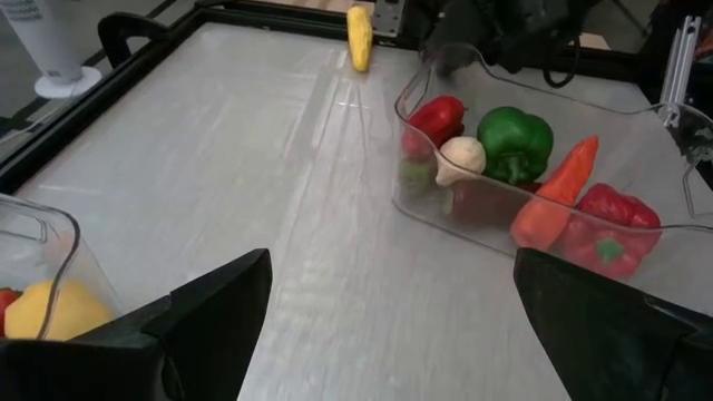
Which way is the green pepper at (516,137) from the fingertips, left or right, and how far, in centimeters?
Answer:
It comes to 13.3 centimeters to the right.
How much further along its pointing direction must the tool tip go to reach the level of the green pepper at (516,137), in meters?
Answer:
Approximately 0.236 meters.
